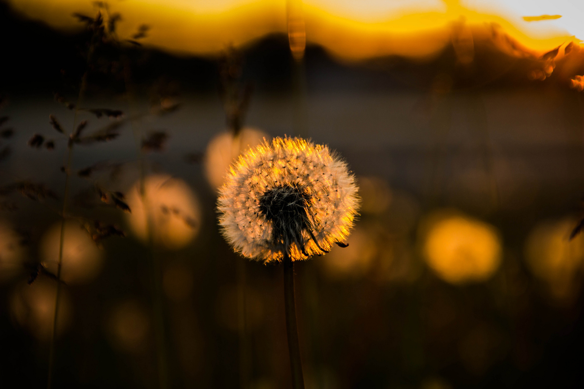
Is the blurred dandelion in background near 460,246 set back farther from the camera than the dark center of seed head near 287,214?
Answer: Yes.
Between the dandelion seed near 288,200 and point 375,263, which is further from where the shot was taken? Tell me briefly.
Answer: It's point 375,263.
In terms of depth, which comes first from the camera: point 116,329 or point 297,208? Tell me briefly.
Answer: Point 297,208, it seems.
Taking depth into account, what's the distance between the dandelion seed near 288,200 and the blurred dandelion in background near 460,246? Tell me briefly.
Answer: It comes to 11.3 centimetres.
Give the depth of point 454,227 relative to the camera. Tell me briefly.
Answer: I'd estimate 20.9 centimetres.
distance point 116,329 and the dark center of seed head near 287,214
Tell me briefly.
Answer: About 13.4 centimetres.
